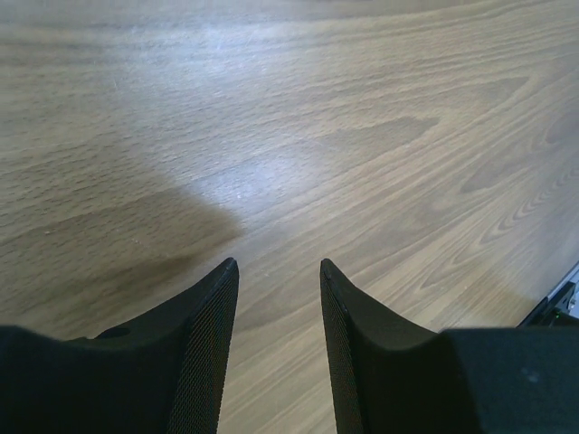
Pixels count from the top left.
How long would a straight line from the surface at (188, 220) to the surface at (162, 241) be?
14 mm
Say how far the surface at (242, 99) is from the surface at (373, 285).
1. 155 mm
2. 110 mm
1. 155 mm
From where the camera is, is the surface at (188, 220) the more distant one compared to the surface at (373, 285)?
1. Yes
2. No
2. No
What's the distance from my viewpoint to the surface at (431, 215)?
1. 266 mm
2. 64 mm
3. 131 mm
1. 266 mm
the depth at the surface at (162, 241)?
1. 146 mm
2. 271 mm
1. 146 mm
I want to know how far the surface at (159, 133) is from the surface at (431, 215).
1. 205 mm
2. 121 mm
1. 205 mm
